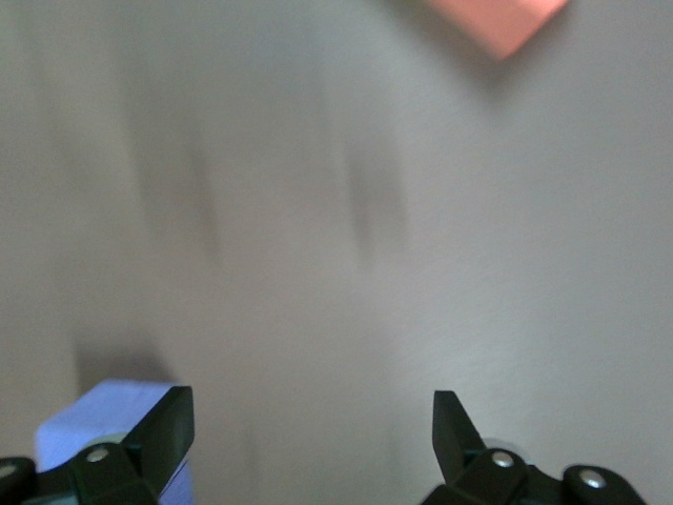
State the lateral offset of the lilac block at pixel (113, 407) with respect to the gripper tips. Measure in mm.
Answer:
left by 131
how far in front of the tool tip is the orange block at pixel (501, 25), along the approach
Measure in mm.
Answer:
75
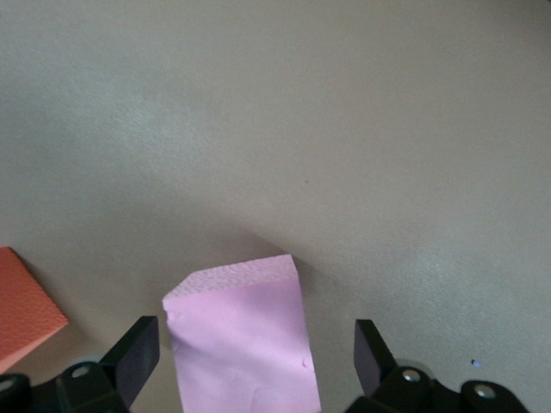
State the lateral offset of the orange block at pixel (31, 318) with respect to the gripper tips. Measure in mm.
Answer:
left by 126
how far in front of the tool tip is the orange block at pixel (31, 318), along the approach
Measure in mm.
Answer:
18
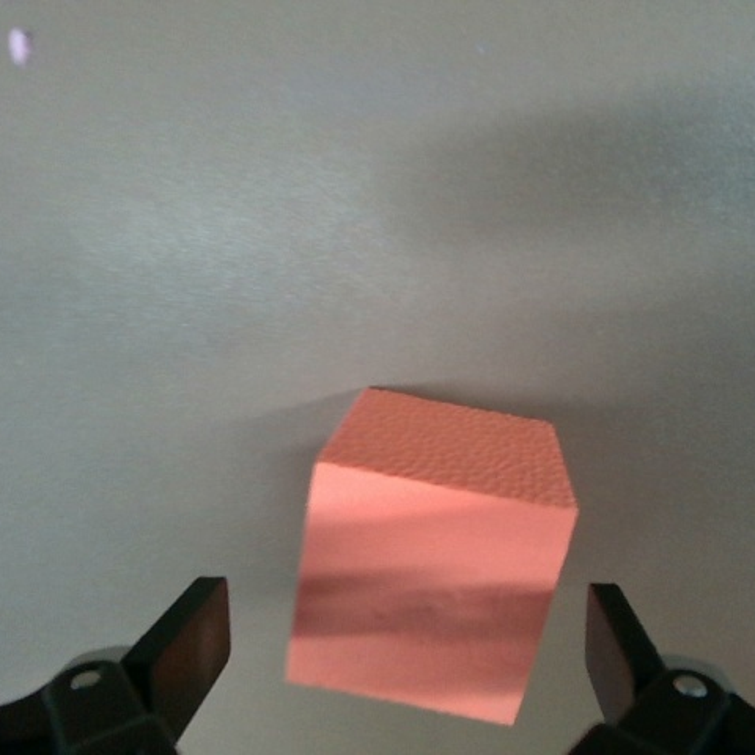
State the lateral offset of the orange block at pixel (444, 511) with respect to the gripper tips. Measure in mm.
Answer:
right by 10
